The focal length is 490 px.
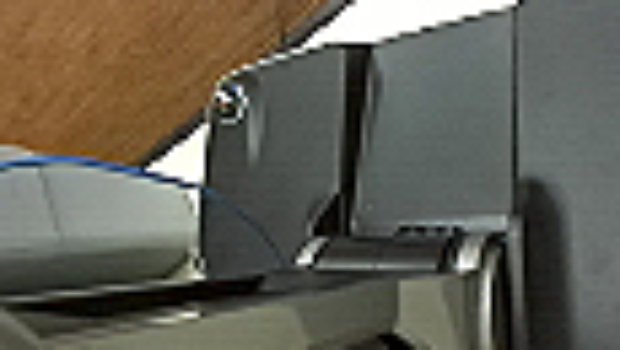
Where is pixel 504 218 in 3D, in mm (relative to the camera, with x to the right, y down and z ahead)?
(179, 40, 433)

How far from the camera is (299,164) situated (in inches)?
23.41

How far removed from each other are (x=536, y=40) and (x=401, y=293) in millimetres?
285

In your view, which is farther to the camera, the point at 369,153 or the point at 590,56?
the point at 369,153

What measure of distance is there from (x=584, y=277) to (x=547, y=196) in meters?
0.072

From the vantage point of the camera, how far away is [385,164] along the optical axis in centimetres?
54.6

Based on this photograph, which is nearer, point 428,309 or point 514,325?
point 428,309

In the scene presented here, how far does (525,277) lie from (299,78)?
0.362m

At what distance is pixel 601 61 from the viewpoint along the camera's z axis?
0.395 metres

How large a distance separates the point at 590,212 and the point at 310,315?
10.99 inches

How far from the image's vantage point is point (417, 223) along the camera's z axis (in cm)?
50.6

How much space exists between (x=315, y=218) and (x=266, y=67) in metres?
0.216

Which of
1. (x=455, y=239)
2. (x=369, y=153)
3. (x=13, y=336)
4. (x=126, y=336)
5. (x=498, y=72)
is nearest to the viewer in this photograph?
(x=13, y=336)

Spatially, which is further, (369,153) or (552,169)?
(369,153)

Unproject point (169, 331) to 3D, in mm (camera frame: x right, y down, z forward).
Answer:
(-48, 54, 172)

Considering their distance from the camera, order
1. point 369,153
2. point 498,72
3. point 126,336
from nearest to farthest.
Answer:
point 126,336, point 498,72, point 369,153

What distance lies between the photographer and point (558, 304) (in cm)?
37.4

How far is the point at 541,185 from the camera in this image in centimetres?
40.0

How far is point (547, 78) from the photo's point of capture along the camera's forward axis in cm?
41.8

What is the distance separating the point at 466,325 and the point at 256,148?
1.265 feet

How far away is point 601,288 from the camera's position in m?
0.364

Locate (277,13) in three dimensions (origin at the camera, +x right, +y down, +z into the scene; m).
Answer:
(-0.060, -0.315, 0.969)

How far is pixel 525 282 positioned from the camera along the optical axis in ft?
1.267
